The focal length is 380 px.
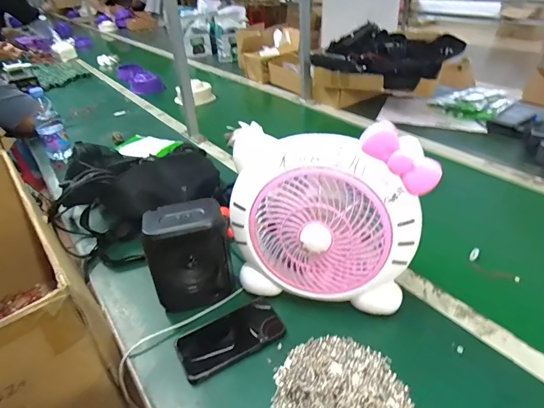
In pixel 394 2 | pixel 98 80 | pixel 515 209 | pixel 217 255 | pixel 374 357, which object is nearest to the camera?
pixel 374 357

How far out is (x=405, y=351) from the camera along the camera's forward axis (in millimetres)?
536

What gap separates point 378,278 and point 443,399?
0.169m

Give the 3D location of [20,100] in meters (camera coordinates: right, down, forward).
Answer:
(-0.697, -0.288, 1.013)

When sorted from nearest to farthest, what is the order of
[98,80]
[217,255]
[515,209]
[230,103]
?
[217,255] < [515,209] < [98,80] < [230,103]

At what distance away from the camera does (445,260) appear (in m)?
1.097

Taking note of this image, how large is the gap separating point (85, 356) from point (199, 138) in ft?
2.265

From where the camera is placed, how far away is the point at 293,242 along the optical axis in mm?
512

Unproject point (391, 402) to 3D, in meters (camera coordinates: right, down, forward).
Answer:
(0.138, 0.229, 0.443)

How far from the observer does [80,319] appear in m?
0.456

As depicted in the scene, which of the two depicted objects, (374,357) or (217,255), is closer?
(374,357)

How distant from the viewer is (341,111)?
47.50 inches

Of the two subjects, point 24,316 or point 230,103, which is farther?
point 230,103

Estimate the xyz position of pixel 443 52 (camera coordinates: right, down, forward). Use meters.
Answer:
(0.499, -0.441, 1.102)

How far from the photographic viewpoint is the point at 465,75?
2.248 metres

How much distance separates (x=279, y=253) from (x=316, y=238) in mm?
66

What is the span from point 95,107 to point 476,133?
1.164m

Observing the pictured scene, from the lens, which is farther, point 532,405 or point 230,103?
point 230,103

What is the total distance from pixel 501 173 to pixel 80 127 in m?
1.132

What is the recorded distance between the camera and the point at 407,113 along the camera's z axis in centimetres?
111.3

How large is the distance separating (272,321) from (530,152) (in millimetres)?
720

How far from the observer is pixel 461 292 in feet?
3.515

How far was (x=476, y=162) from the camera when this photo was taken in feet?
2.974
